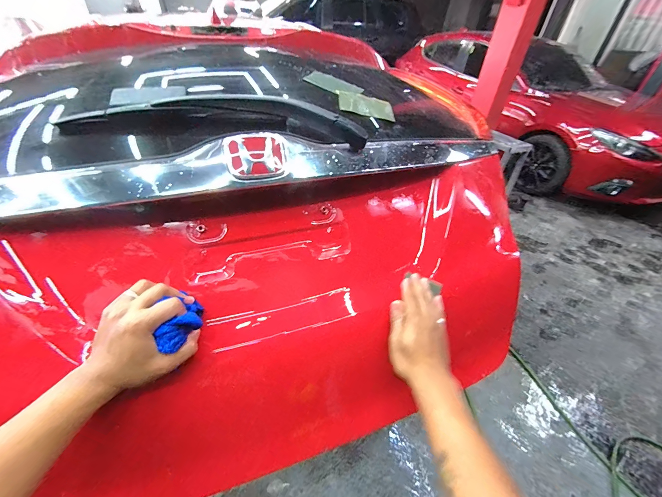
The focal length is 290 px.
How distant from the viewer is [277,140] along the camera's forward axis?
0.47m

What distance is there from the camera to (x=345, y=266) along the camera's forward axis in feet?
1.71

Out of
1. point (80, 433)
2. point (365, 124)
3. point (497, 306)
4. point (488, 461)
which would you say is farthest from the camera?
point (497, 306)

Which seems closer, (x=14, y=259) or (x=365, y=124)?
(x=14, y=259)

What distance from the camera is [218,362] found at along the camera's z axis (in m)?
0.44

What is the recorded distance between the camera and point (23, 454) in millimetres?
288

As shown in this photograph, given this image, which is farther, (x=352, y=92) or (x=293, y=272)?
(x=352, y=92)

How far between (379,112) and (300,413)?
23.21 inches

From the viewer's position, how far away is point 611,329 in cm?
197.6

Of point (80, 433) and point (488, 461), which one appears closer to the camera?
point (488, 461)

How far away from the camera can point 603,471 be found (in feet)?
4.22

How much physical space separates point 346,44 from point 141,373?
0.95 meters

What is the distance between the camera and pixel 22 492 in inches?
11.29

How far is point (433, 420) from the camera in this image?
37.1 centimetres

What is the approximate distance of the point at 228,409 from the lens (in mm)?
443

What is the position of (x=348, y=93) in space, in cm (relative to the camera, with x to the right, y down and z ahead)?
(3.8, -32.8, 61.4)

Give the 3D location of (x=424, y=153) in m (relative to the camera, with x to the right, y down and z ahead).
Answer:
(0.188, -0.190, 0.579)

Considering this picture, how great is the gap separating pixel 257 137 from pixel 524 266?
2.64m

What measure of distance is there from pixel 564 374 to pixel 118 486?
7.027 feet

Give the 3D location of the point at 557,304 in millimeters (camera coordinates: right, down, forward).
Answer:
(1648, 404, 2103)

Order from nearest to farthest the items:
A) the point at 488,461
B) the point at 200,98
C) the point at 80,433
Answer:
the point at 488,461, the point at 80,433, the point at 200,98

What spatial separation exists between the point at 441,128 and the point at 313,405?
2.066ft

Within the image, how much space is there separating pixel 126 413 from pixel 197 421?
92mm
